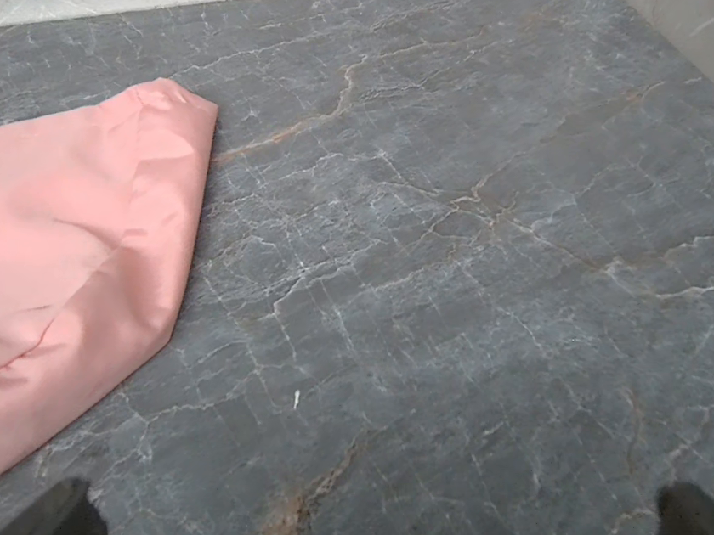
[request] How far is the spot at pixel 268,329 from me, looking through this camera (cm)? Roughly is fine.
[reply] roughly 23 centimetres
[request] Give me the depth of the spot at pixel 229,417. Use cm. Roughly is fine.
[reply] roughly 21 centimetres
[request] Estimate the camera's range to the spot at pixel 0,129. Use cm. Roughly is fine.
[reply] roughly 30 centimetres
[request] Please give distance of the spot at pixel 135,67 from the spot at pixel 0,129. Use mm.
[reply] roughly 83 millimetres
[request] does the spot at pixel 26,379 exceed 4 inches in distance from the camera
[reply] yep
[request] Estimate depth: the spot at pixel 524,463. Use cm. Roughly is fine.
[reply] roughly 20 centimetres
